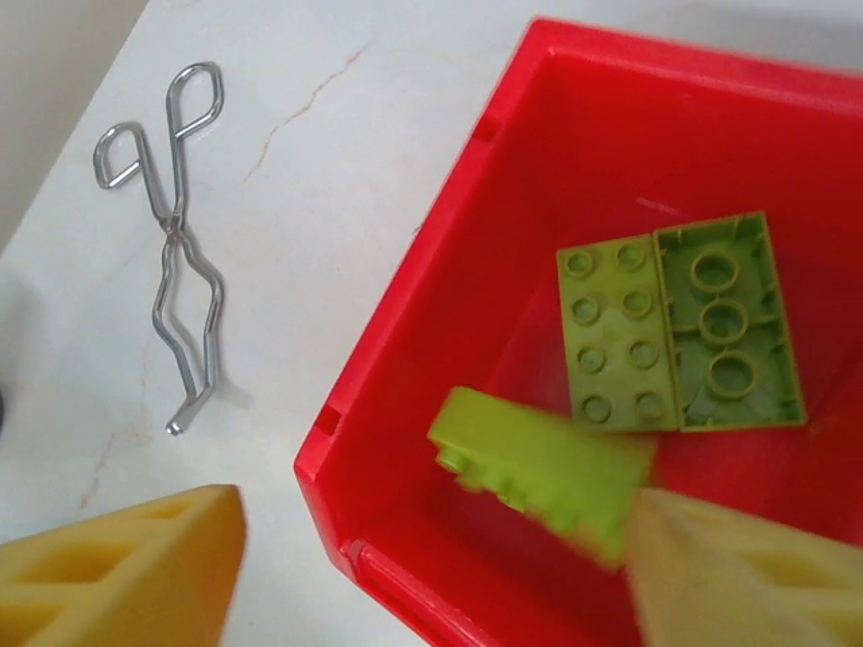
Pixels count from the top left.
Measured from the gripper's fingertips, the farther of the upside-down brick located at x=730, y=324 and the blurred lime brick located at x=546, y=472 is the upside-down brick.
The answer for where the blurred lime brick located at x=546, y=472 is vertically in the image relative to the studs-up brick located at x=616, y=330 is down.
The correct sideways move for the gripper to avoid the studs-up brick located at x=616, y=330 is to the left.
